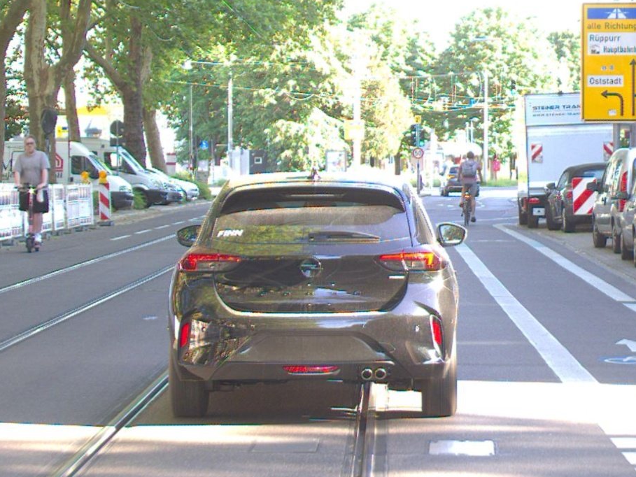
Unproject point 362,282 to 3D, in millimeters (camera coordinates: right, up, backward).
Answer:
(246, -240, -13248)

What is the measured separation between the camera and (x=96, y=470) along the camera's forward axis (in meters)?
12.1

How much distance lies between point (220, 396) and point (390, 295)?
1.20m

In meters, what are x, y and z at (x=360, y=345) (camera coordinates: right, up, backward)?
(0.24, -0.58, -13.20)

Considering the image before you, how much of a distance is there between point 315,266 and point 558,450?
5.71ft

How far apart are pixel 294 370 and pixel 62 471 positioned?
1.79 meters

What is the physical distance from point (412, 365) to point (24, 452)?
7.27 ft

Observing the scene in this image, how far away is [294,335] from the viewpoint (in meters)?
13.2

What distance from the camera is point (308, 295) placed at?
13266 millimetres

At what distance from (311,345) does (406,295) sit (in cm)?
59

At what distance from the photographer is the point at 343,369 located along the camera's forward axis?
517 inches

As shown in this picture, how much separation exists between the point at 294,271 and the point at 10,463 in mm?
2101

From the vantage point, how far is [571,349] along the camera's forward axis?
63.4 ft

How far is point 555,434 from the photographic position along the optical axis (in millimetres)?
13232

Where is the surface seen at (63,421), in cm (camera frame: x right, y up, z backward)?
(-147, -105, -1398)

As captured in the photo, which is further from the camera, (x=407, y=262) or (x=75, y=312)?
(x=75, y=312)

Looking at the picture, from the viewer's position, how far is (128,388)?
52.3ft

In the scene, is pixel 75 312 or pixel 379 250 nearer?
pixel 379 250

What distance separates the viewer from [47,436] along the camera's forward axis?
13221 mm

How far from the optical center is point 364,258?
526 inches
